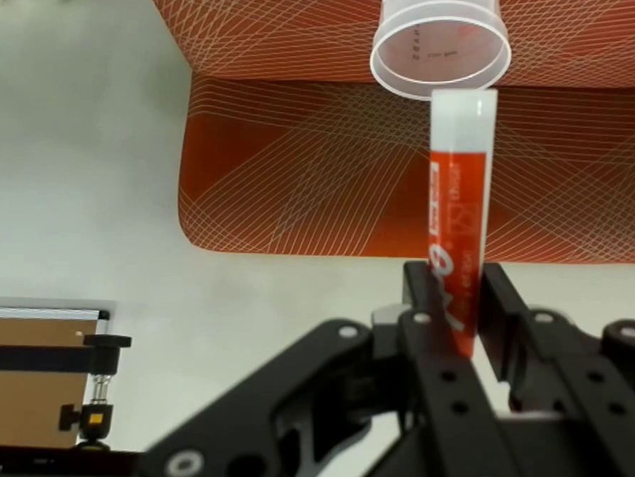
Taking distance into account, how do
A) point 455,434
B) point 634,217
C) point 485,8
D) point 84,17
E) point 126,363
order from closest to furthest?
point 455,434 < point 485,8 < point 634,217 < point 126,363 < point 84,17

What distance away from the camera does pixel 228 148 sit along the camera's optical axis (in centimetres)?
106.1

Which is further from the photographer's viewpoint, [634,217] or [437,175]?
[634,217]

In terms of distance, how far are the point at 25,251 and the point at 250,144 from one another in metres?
0.565

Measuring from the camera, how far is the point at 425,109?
3.426 feet

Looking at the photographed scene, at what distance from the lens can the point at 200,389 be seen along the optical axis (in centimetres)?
112.8

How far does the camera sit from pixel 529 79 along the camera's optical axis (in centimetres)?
98.5

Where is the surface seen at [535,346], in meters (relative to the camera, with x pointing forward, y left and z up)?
(0.113, -0.049, -0.024)

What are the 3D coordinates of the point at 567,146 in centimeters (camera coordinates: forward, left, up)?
(99.6, -49.5, 18.3)

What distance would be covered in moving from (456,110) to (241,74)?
3.242ft

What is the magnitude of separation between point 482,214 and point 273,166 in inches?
36.09

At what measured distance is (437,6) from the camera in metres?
0.304

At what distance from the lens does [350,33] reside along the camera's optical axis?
3.025 ft

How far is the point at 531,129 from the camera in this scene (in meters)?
1.007

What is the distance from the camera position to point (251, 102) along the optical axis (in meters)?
1.073

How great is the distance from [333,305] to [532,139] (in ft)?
1.793

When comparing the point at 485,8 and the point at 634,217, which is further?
the point at 634,217

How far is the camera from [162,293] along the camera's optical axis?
1169 millimetres

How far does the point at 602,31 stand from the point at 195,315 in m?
0.961

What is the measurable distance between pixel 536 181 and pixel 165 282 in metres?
0.811

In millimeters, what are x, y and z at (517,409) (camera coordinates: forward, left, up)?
(128, -51, -43)

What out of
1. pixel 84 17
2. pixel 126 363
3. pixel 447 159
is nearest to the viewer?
pixel 447 159

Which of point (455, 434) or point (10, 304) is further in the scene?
point (10, 304)
